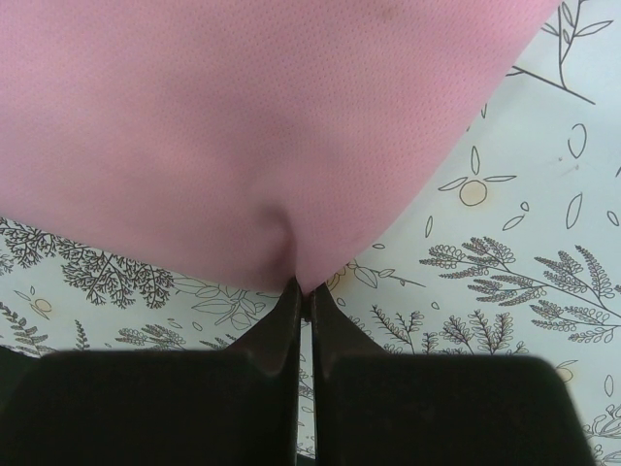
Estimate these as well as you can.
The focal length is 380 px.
Let me know how far beyond the spot at (319, 43) the spot at (212, 190) sits along the viewing direction. I need it in millimeters. Reply in plain English. Answer: The distance from the camera to the spot at (212, 190) exceeds that to the spot at (319, 43) by 24 mm.
Let me know how far beyond the spot at (375, 47) the spot at (595, 211) sits along the viewing direction. I need it in millimeters. Reply in plain English. Answer: The distance from the camera to the spot at (595, 211) exceeds that to the spot at (375, 47) by 22 mm.
Let me know how far beyond the spot at (237, 119) the spot at (40, 316) sits along the viewing direction. I need it in millimeters. Reply in plain English. Answer: The distance from the camera to the spot at (40, 316) exceeds that to the spot at (237, 119) by 58 mm.
What's the range from the camera to the spot at (106, 27) in millimeters? Reply in plain English. Answer: The range from the camera to the spot at (106, 27) is 107 mm.
Estimate how far the spot at (595, 211) lies from the spot at (40, 316) in the physical scene. I need it in millimeters. Reply in plain English. Answer: The 3D distance between the spot at (40, 316) and the spot at (595, 211) comes to 231 mm.
